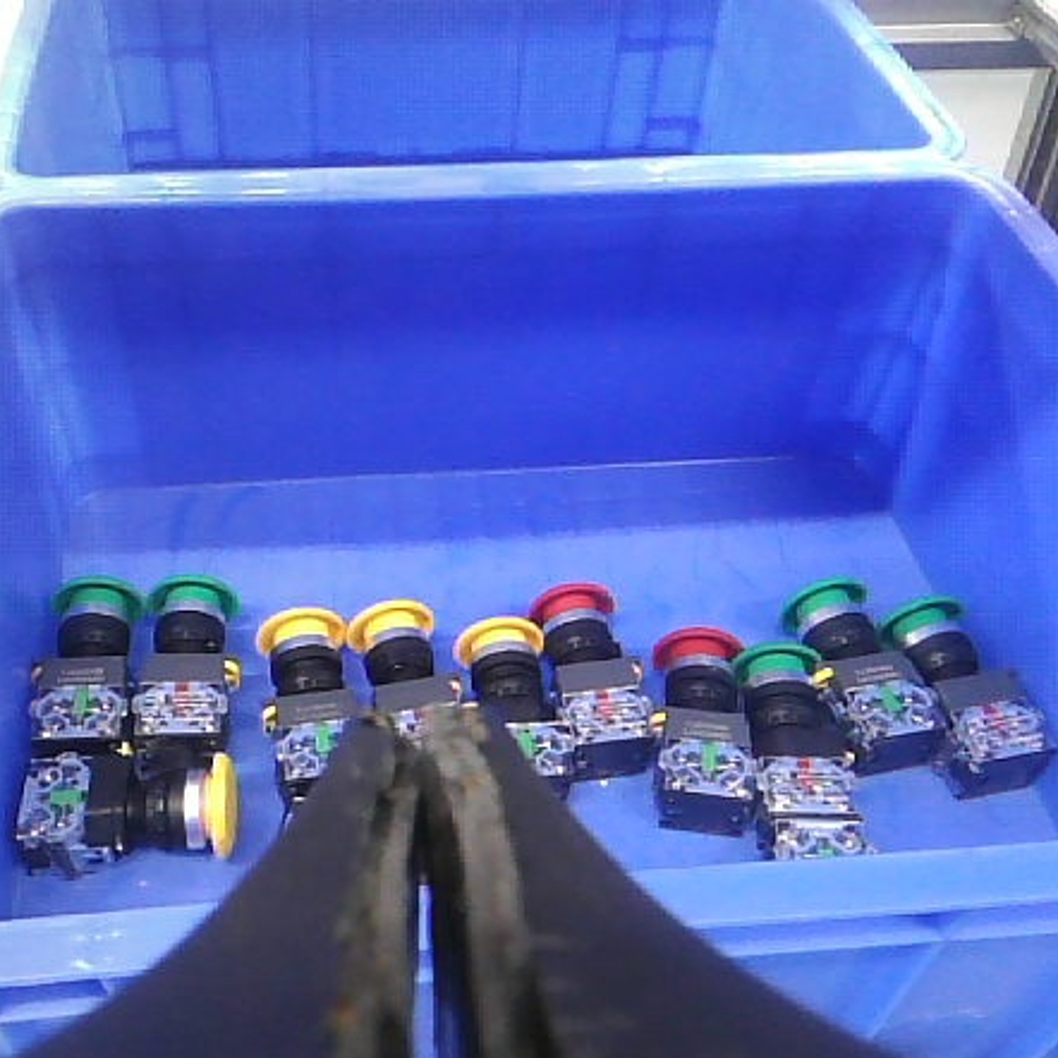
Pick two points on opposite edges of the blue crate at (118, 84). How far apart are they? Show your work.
Physical size ≈ 42.5 cm
Opposite edges: (1, 92), (903, 65)
Size in the image = sqrt((903 - 1)^2 + (92 - 65)^2) = 902 px
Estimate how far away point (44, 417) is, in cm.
51.7
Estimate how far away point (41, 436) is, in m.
0.51
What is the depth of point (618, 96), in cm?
79.1
